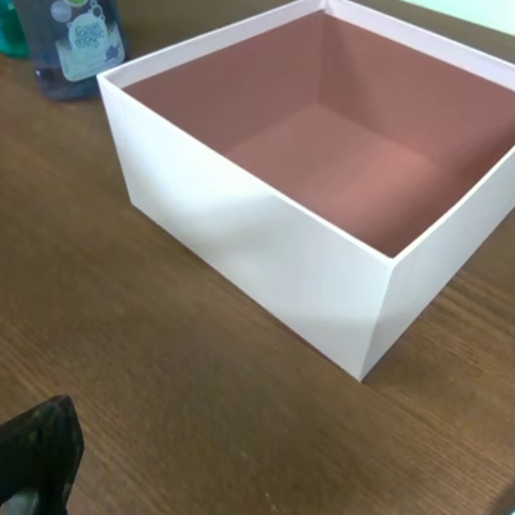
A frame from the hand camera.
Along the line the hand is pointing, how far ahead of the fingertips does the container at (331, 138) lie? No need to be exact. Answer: About 0.32 m
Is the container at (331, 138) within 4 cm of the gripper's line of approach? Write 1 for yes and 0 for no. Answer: 1
